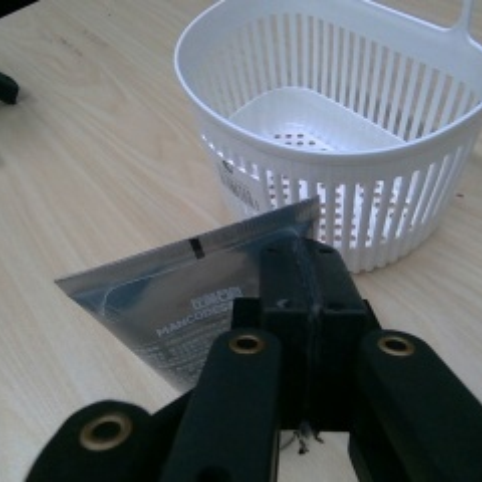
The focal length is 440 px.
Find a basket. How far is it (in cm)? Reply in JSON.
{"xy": [350, 121], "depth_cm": 28.9}
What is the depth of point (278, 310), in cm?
7.8
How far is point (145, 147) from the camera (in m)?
0.338
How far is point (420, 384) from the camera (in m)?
0.062
